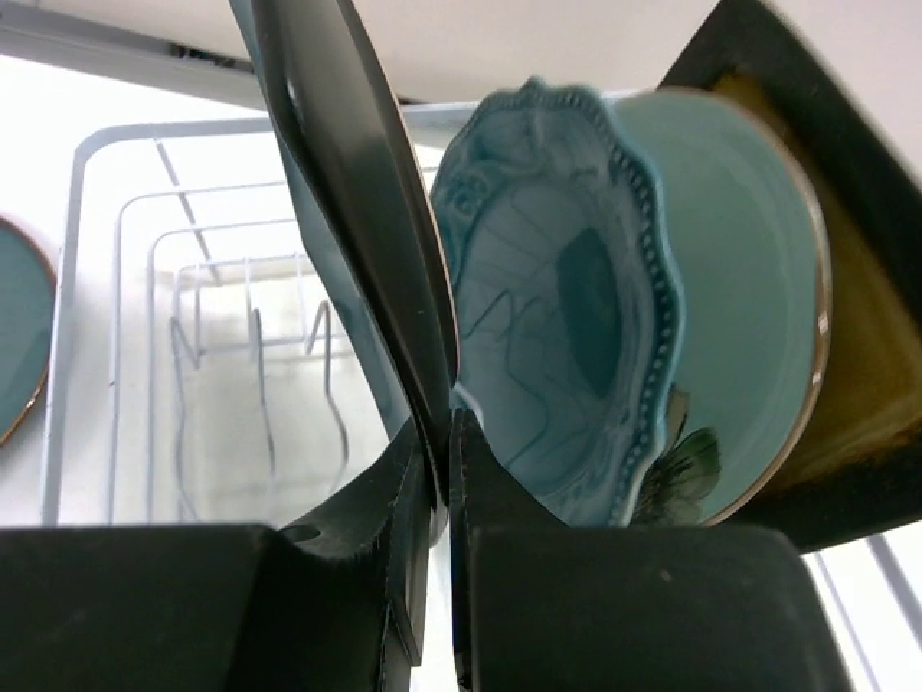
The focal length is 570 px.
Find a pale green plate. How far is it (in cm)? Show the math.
Location: (735, 289)
Endpoints: (701, 92), (783, 461)
Apparent size = √((783 − 701)² + (461 − 92)²) = 378 px
Physical size ≈ 14.0 cm
Depth = focal length × physical size / apparent size = 570 × 14.0 / 378 = 21.1 cm
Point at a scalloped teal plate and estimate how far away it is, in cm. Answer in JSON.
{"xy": [555, 303], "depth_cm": 23.2}
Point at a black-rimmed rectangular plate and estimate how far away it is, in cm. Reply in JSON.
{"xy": [850, 202], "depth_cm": 17.8}
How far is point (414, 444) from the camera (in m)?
0.116
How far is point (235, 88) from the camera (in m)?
0.449
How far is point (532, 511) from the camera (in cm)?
8.3
